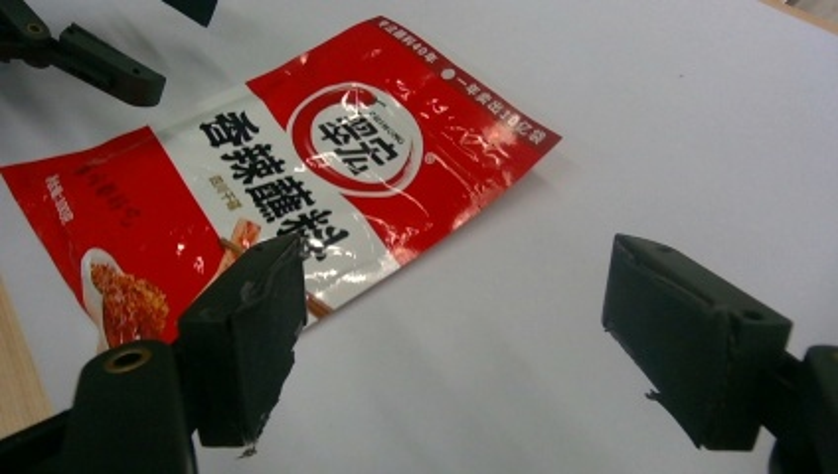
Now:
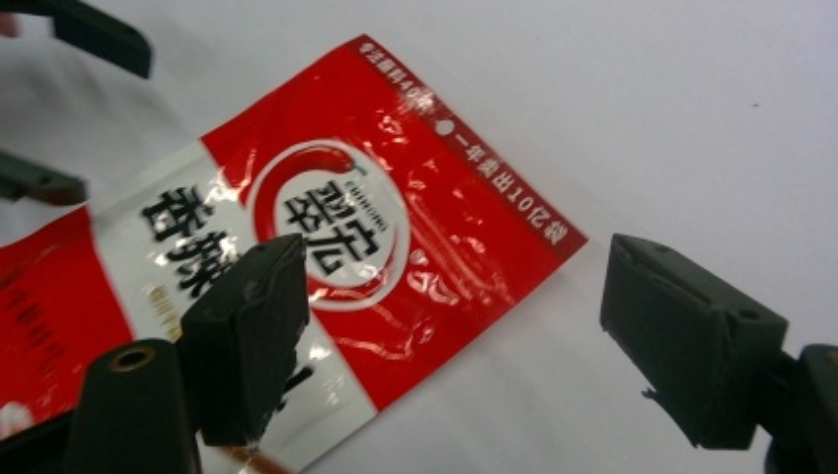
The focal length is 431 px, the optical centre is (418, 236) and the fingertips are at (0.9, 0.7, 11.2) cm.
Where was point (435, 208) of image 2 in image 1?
[442, 127]
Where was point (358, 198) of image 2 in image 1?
[380, 123]
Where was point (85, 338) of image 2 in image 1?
[158, 205]
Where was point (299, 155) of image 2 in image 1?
[330, 93]
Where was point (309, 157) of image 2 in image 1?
[338, 94]
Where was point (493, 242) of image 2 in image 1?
[489, 147]
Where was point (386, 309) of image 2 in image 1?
[403, 197]
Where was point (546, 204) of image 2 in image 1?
[529, 119]
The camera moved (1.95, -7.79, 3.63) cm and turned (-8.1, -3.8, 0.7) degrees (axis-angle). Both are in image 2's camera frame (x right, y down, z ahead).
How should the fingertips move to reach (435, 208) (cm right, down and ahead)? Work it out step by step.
In image 1: (442, 127)
Lens distortion: small
Corrected for the turn = (442, 127) rotated by (8.1, 3.8, -0.7) degrees = (471, 58)
Parallax in y = 58 - 208 = -150 px
Pixels from centre = 58 - 236 = -178 px
Depth = (focal length · move down - pixels from centre · move ahead) / parallax = (431 · (-7.79) - (-178) · 3.63) / (-150) = (-3357.49 - (-646.14)) / (-150) = -2711.35 / (-150) = 18.1 cm
Right of the camera = (x - centre x) · depth / focal length = (435 - 418) · 18.1 / 431 = 0.7 cm
Down from the camera = (y - centre y) · depth / focal length = (208 - 236) · 18.1 / 431 = -1.2 cm
From the fingertips = (right, down, depth) - fingertips = (0.7, -1.2, 18.1) - (0.9, 0.7, 11.2) = (-0.2, -1.9, 6.9) cm
Between the fingers? no
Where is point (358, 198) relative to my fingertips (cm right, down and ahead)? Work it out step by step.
In image 1: (380, 123)
Lens distortion: small
Corrected for the turn = (380, 123) rotated by (8.1, 3.8, -0.7) degrees = (406, 56)
Parallax in y = 56 - 198 = -142 px
Pixels from centre = 56 - 236 = -180 px
Depth = (focal length · move down - pixels from centre · move ahead) / parallax = (431 · (-7.79) - (-180) · 3.63) / (-142) = (-3357.49 - (-653.4)) / (-142) = -2704.09 / (-142) = 19.0 cm
Right of the camera = (x - centre x) · depth / focal length = (358 - 418) · 19.0 / 431 = -2.6 cm
Down from the camera = (y - centre y) · depth / focal length = (198 - 236) · 19.0 / 431 = -1.7 cm
From the fingertips = (right, down, depth) - fingertips = (-2.6, -1.7, 19.0) - (0.9, 0.7, 11.2) = (-3.5, -2.4, 7.8) cm
Between the fingers? no
